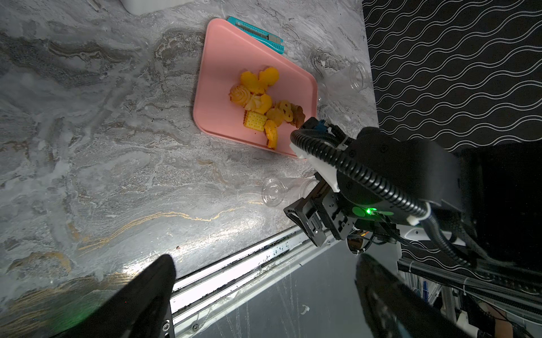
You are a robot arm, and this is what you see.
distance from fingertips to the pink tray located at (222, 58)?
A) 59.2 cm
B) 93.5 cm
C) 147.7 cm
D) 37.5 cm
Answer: D
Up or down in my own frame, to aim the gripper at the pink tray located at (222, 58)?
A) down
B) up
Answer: B
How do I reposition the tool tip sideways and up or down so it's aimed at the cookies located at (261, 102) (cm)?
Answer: Left 1.1 cm, up 1.1 cm
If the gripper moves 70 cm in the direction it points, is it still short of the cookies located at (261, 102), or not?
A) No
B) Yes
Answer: A
